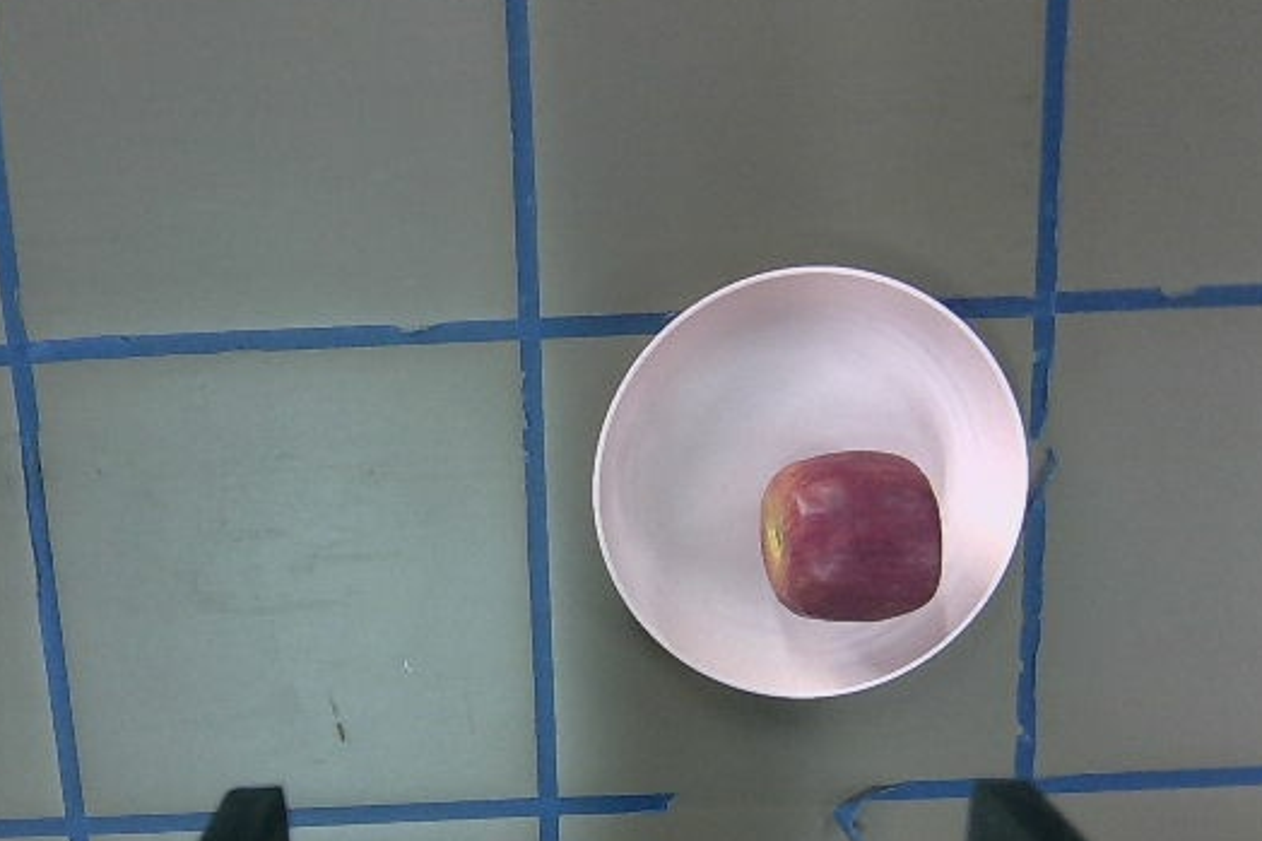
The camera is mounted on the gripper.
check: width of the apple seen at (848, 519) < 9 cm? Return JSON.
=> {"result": true}
